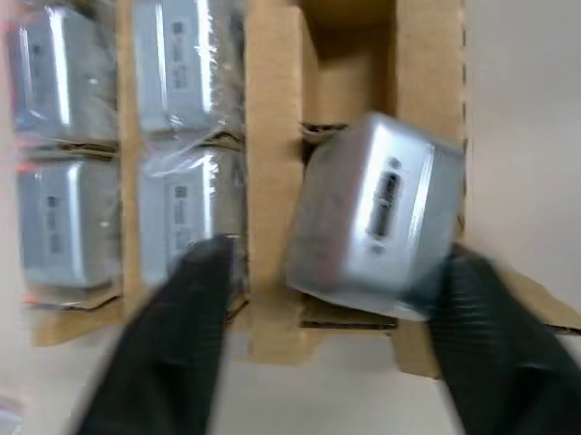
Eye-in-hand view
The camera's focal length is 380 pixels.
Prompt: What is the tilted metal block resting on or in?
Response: The tilted metal block is resting in a cardboard holder.

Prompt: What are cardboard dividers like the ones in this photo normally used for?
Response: Keeping packed items apart

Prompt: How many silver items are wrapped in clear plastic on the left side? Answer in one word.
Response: Four

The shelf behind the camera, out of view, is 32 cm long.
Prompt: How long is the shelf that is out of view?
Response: 32 cm

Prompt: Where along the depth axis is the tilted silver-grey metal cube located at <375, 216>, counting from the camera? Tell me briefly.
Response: 7.6 cm, roughly.

